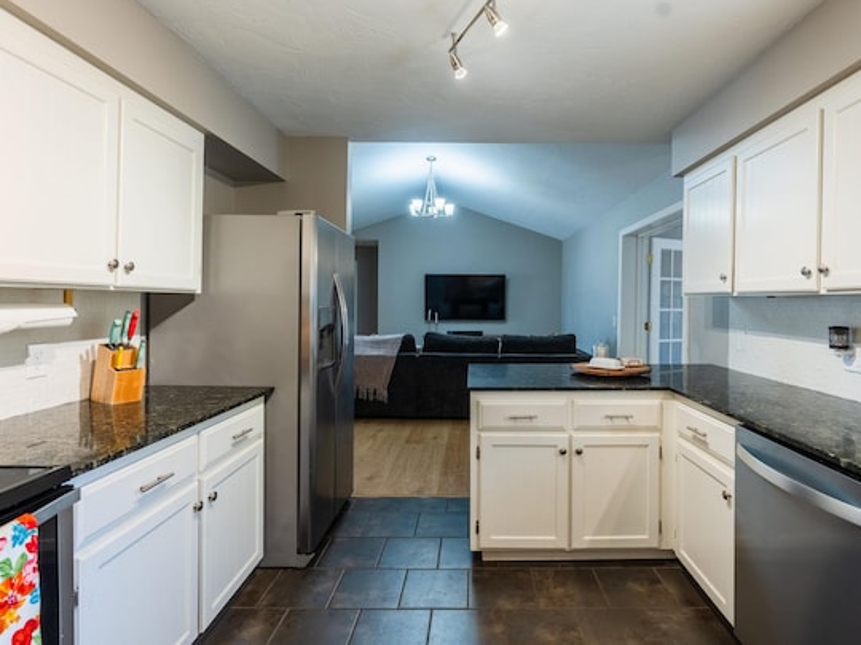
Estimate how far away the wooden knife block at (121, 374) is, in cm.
194.9
